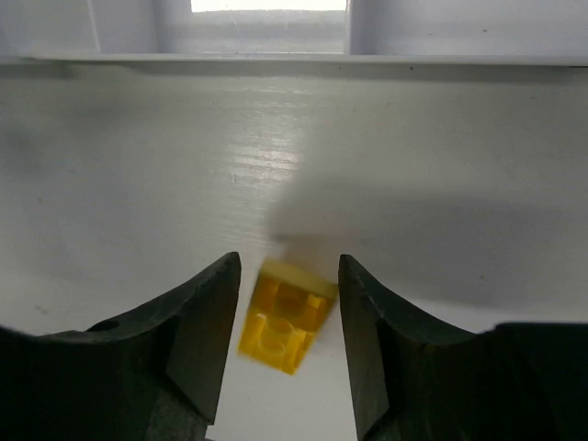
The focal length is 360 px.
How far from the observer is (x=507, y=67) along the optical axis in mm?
120

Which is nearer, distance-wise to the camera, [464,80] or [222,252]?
[464,80]

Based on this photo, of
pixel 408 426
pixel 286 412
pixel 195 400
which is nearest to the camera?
pixel 408 426

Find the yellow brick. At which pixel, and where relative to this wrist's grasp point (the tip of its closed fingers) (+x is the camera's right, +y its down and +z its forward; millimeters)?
(285,318), offset (-2, 28, 19)

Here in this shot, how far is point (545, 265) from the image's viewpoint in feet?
0.471

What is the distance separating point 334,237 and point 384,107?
0.059 meters

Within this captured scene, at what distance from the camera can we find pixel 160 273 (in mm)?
194

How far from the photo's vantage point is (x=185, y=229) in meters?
0.179

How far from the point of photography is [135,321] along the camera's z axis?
80 millimetres

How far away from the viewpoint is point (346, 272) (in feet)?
0.403

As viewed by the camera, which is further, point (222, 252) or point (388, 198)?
point (222, 252)

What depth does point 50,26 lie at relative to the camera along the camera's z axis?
0.148m

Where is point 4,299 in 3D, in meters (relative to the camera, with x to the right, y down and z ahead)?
(-0.198, 0.054, 0.237)

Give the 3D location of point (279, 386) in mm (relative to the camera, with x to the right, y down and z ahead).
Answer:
(-13, 97, 207)

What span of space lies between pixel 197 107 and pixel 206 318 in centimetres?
9.3

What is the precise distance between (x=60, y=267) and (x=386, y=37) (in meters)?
0.214

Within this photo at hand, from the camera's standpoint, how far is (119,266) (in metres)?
0.199

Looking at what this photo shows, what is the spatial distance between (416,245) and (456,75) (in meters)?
0.068
